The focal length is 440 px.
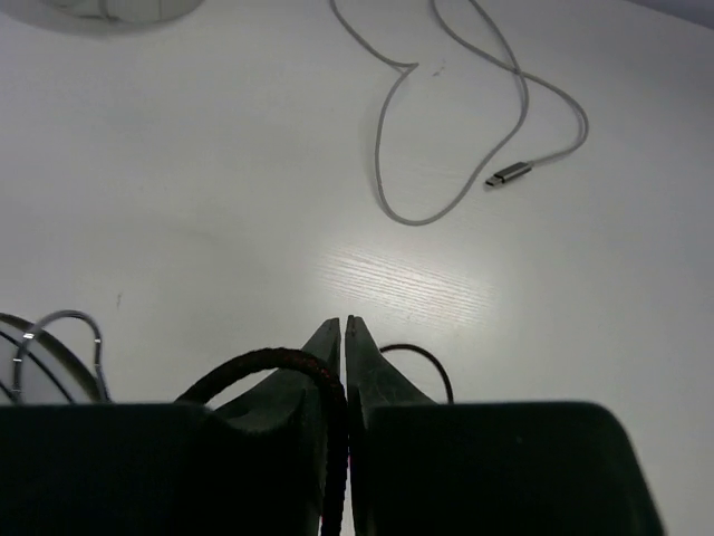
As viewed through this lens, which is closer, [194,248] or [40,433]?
[40,433]

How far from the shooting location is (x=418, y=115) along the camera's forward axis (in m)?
0.45

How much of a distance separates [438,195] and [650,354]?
253 millimetres

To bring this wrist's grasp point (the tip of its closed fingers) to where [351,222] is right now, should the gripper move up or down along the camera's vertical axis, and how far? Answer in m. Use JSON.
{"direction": "up", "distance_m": 0.064}

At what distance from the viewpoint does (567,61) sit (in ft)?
1.63

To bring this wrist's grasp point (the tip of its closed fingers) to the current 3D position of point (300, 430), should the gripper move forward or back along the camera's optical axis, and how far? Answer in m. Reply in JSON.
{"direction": "back", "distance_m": 0.093}

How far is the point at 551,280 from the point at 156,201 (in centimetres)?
37.5

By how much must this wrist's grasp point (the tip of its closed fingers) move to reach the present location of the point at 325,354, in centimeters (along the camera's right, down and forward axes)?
(-0.3, 0.1, -4.0)

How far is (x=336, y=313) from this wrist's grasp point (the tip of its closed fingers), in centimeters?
24.1

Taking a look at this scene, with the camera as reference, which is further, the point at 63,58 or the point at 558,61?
the point at 558,61

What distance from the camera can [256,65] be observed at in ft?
1.45

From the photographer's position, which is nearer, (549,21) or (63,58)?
(63,58)

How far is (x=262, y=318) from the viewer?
380 mm

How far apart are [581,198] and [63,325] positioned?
0.50 m

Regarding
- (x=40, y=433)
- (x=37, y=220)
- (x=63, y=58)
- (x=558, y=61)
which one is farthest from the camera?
(x=558, y=61)

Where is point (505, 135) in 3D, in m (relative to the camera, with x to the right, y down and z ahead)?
(0.153, -0.142, 0.459)

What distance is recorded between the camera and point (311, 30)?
46.2 cm

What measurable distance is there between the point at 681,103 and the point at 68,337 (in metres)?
0.67

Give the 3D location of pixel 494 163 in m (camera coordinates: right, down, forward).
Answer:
(0.138, -0.110, 0.449)

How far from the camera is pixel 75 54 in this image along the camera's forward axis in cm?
42.0

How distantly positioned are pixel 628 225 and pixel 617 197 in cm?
3.2

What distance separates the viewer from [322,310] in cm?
38.8

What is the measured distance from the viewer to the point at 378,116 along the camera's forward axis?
44.6 cm

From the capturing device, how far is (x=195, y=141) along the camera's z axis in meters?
0.41

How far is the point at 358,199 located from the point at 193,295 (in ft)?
0.57

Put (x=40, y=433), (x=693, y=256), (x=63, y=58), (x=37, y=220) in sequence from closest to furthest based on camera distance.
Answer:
(x=40, y=433) → (x=37, y=220) → (x=63, y=58) → (x=693, y=256)

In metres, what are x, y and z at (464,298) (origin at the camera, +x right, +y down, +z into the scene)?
(0.097, 0.025, 0.407)
